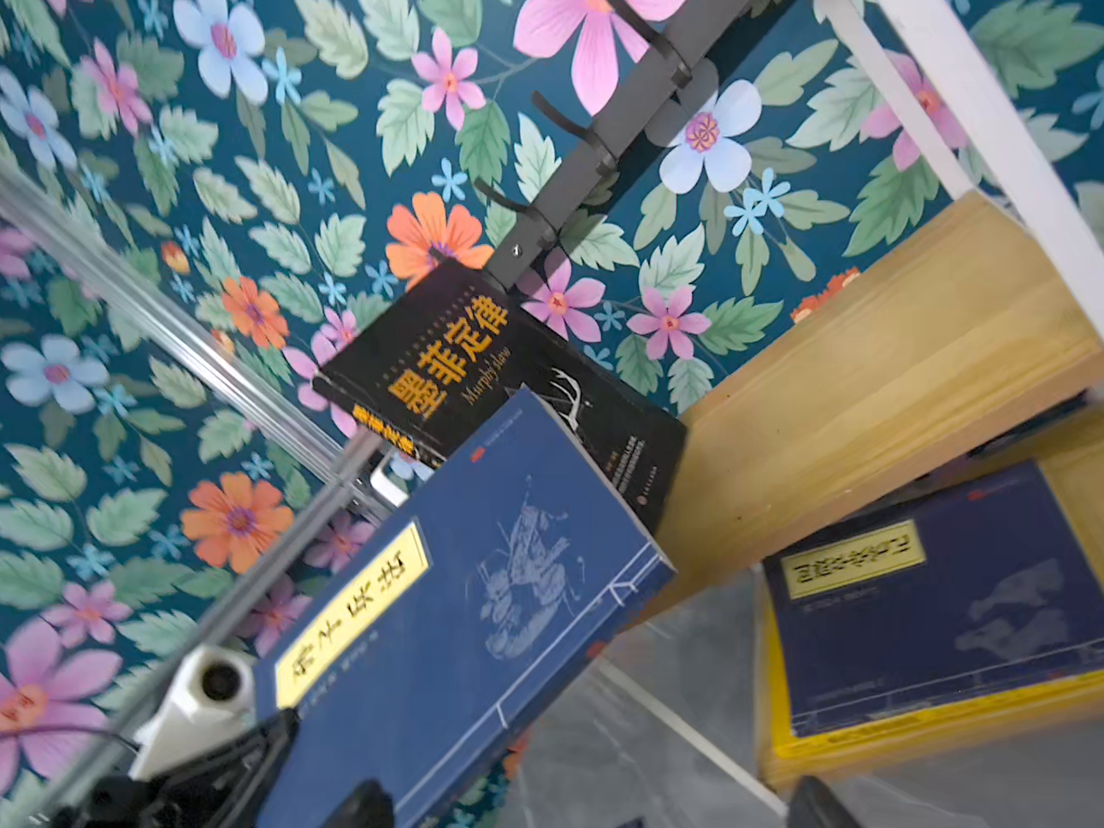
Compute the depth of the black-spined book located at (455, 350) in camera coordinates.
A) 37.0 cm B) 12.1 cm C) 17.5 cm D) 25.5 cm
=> A) 37.0 cm
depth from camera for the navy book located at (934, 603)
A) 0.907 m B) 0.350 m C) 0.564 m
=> B) 0.350 m
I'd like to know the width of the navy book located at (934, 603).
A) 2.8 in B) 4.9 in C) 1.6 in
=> B) 4.9 in
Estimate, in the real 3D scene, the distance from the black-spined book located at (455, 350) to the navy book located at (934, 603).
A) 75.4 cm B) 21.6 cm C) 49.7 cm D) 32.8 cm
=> D) 32.8 cm
